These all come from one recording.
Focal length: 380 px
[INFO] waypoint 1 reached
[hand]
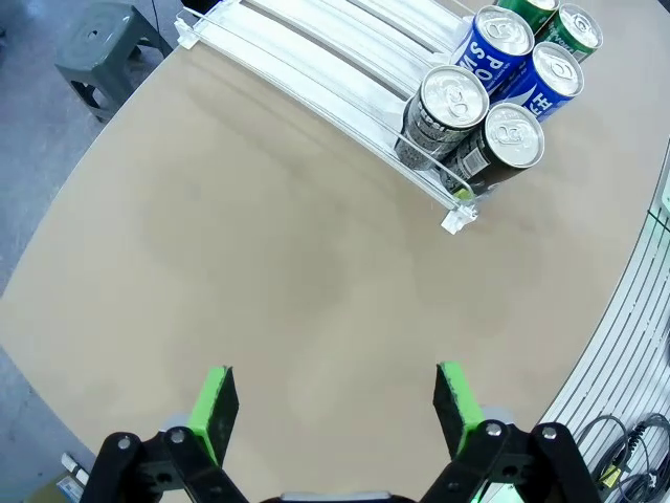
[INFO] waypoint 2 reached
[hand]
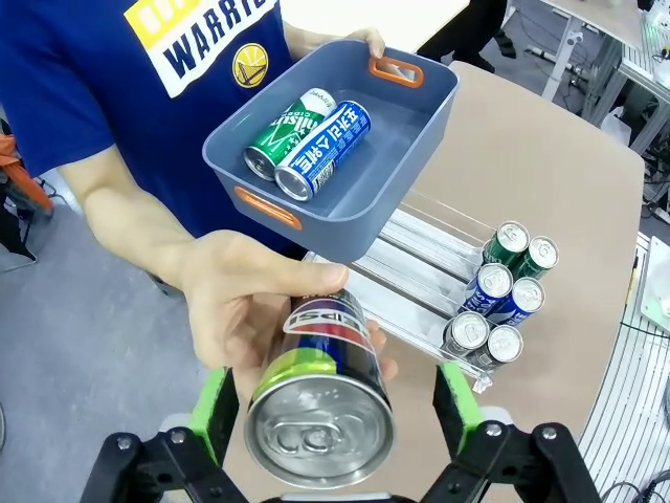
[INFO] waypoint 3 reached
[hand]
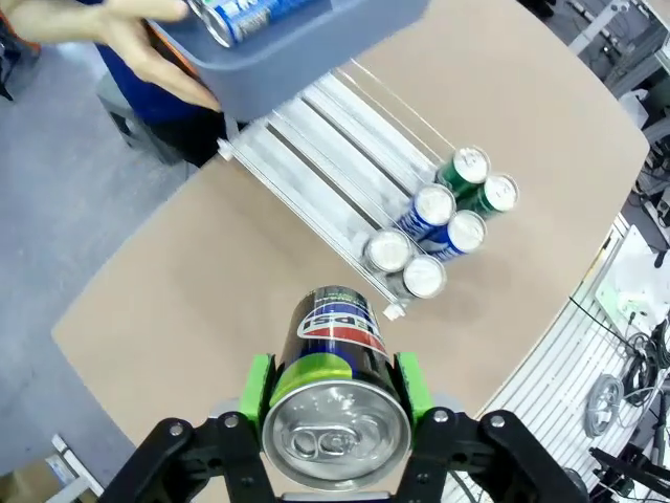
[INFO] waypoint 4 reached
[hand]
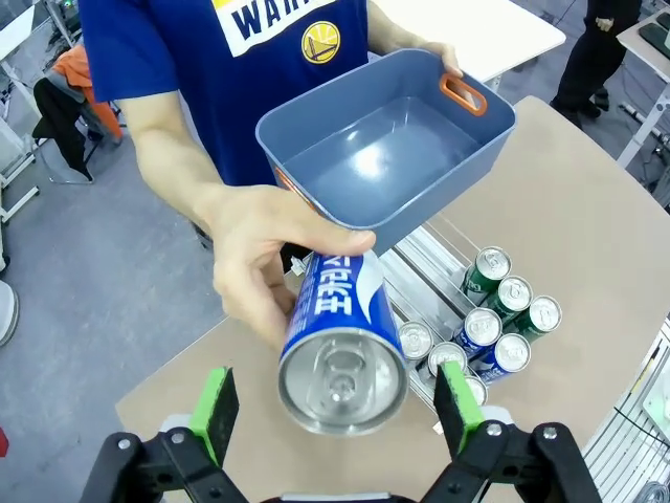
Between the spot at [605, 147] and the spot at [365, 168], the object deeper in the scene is the spot at [605, 147].
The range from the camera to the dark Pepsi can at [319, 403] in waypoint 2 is 12.9 centimeters.
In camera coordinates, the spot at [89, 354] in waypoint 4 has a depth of 150.9 centimeters.
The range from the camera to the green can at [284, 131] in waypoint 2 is 41.1 centimeters.
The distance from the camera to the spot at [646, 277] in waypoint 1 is 52.0 centimeters.
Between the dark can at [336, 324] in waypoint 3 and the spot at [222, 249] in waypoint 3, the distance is 44.3 centimeters.
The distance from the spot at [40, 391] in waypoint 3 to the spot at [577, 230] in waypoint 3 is 203.2 centimeters.
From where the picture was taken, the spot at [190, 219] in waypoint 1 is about 35.5 centimeters away.
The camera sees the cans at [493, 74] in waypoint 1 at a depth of 26.8 centimeters.
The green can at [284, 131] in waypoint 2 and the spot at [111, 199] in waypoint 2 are 21.2 centimeters apart.
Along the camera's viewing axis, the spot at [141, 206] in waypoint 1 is 35.3 centimeters out.
